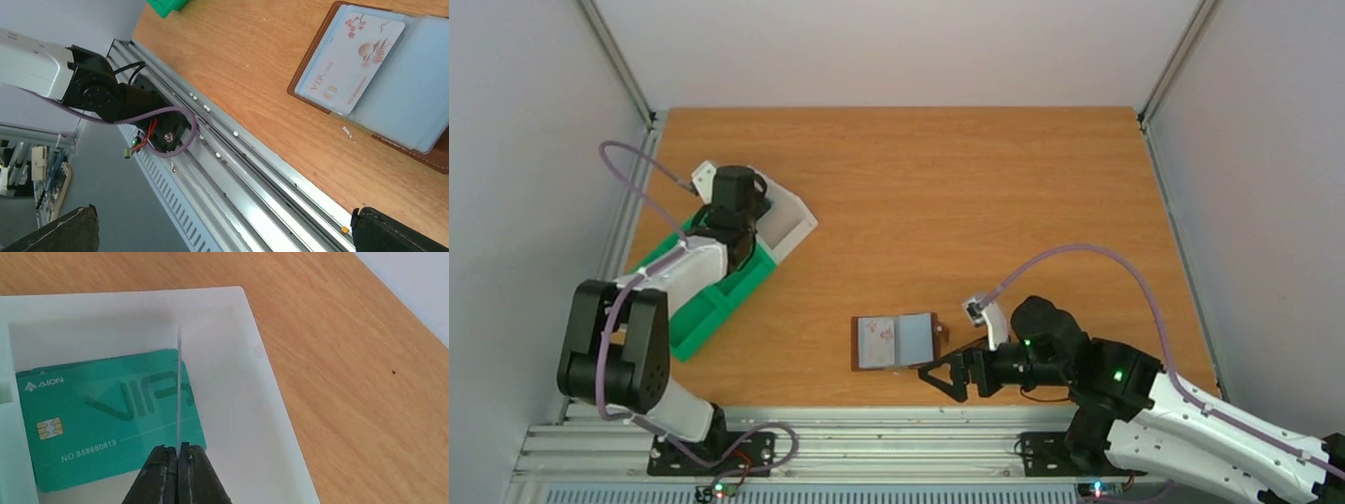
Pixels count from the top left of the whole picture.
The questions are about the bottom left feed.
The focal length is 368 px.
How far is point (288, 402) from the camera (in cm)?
27.1
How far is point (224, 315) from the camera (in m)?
0.181
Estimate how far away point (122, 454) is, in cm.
18.1
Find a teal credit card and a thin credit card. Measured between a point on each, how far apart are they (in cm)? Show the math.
Teal credit card: pixel (107, 416), depth ~ 18.5 cm
Thin credit card: pixel (179, 388), depth ~ 20.3 cm
Gap across the image ~ 3.8 cm
Depth gap = 20.3 - 18.5 = 1.8 cm
Total distance = sqrt(gap across the image**2 + depth gap**2) = sqrt(3.8**2 + 1.8**2) = 4.2 cm
